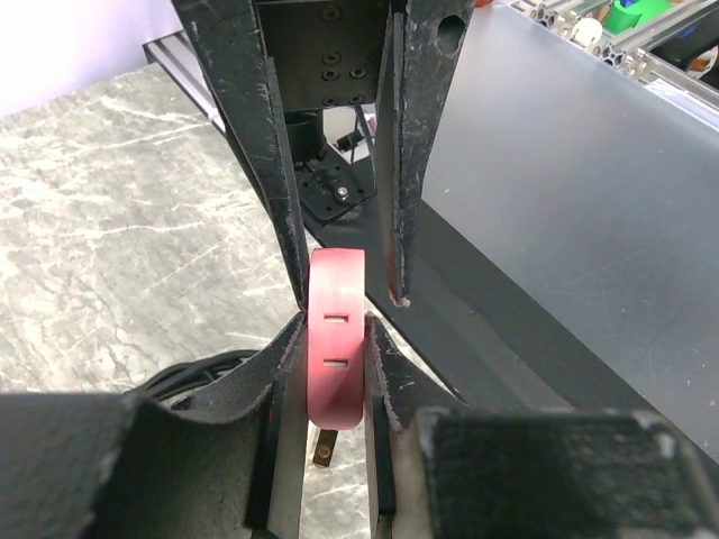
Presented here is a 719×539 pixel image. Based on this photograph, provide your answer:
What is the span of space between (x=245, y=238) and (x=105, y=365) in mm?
162

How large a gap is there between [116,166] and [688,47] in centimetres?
98.1

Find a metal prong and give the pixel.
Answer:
(322, 448)

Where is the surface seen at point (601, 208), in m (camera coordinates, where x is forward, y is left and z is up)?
(0.466, -0.260, 0.068)

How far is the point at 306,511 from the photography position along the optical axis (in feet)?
1.005

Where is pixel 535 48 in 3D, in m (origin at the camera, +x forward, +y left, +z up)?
(0.623, -0.254, 0.320)

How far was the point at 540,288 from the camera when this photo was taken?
1.338ft

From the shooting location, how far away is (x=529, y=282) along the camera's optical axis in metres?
0.411

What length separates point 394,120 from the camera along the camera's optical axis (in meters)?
0.120

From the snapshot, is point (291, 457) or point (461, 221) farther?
point (461, 221)

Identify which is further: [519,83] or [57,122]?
[519,83]

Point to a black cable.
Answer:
(191, 370)

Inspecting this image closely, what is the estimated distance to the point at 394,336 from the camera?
380 mm

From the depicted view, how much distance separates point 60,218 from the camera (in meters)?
0.429

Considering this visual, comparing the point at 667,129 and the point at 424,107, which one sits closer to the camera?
the point at 424,107

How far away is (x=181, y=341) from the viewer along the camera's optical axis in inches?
14.49

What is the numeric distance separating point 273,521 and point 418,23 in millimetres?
112

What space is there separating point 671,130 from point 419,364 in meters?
0.456

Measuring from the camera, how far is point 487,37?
0.631 metres
